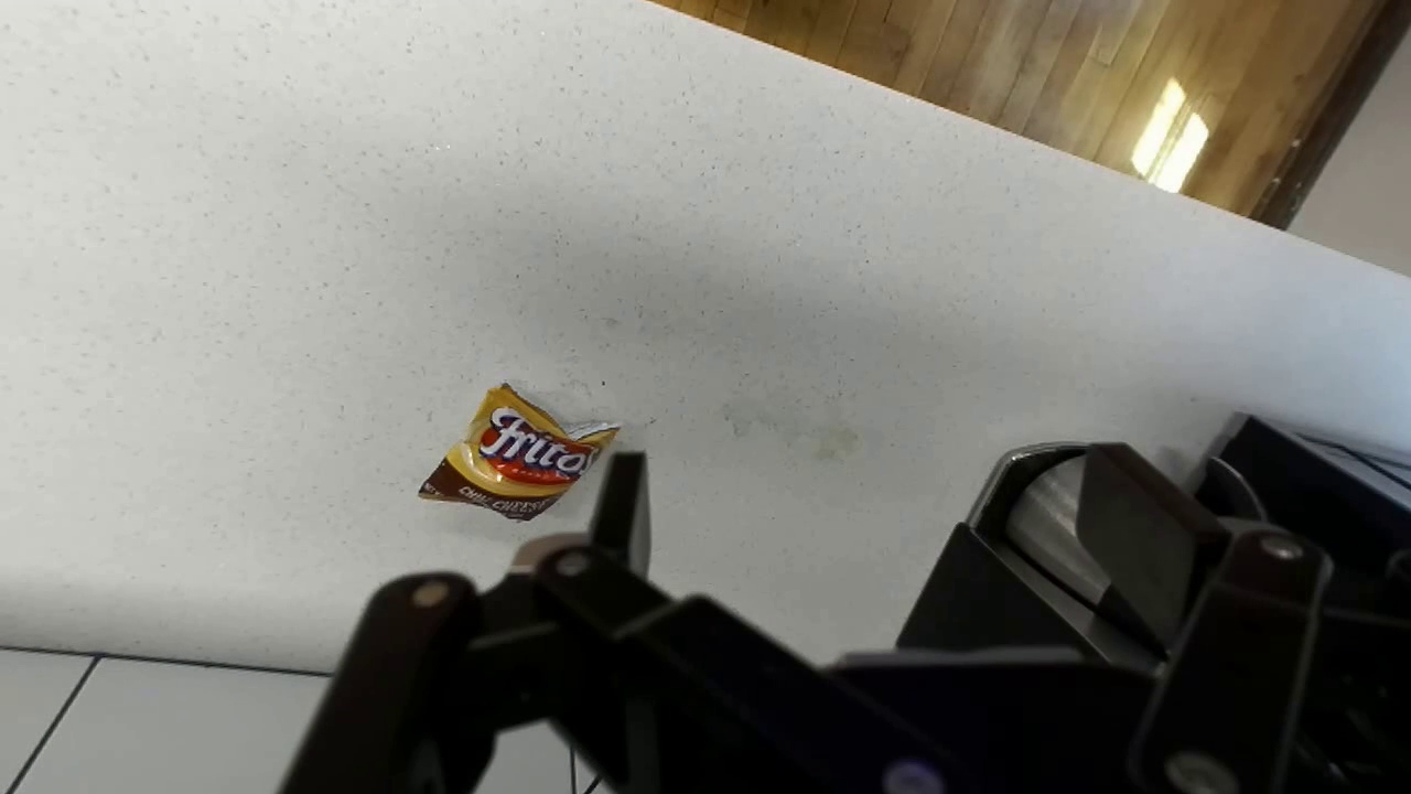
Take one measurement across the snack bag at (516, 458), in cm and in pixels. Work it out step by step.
Actual size ≈ 9.6 cm
Opposite edges: (470, 426), (565, 492)
Apparent size = sqrt((565 - 470)^2 + (492 - 426)^2) = 116 px
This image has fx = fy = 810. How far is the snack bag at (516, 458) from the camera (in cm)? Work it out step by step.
Distance from the camera = focal length * actual size / apparent size = 810 * 9.6 / 116 = 67.0 cm
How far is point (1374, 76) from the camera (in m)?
1.56
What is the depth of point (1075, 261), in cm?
68.3
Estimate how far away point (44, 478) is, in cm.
61.0
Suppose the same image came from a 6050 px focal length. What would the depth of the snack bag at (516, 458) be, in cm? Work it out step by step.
Distance from the camera = focal length * actual size / apparent size = 6050 * 9.6 / 116 = 500.7 cm
